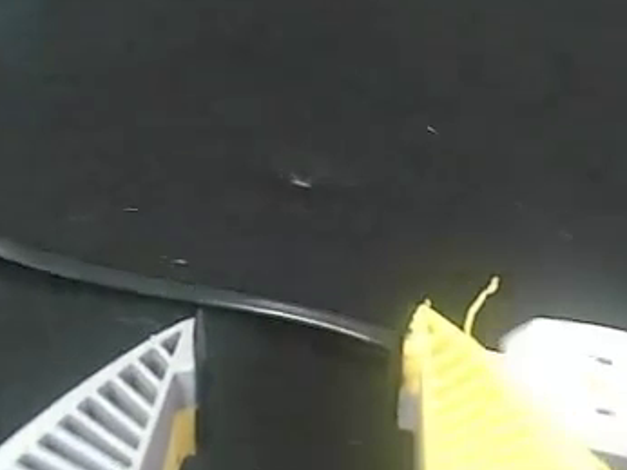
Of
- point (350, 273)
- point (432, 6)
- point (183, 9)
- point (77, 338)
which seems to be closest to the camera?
point (77, 338)

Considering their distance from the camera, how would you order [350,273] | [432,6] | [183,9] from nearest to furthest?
[350,273], [183,9], [432,6]

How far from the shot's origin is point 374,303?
20.8 cm

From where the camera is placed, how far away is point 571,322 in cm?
20.0

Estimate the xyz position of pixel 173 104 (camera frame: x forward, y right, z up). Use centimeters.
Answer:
(21.9, -3.8, 3.5)

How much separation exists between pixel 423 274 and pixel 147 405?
0.12 meters

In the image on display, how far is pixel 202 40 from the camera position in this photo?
0.23 m

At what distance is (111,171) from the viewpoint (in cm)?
20.6

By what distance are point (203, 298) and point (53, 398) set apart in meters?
0.04

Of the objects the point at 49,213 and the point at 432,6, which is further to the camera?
the point at 432,6

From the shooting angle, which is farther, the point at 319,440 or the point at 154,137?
the point at 154,137

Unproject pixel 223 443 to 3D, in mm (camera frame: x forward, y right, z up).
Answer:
(186, -20, -46)

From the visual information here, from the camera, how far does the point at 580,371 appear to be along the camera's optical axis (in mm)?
193

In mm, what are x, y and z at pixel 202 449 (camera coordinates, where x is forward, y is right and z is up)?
(184, -25, -47)

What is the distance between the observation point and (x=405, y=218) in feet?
0.72

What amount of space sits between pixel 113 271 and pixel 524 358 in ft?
0.32

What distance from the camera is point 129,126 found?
21.3cm

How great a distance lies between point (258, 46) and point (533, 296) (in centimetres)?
10.3

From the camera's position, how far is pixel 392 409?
0.649 ft

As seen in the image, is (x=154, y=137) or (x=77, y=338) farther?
(x=154, y=137)

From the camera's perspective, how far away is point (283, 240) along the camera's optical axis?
0.688 feet

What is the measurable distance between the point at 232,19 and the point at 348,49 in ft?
0.12

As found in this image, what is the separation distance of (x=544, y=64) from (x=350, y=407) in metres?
0.13
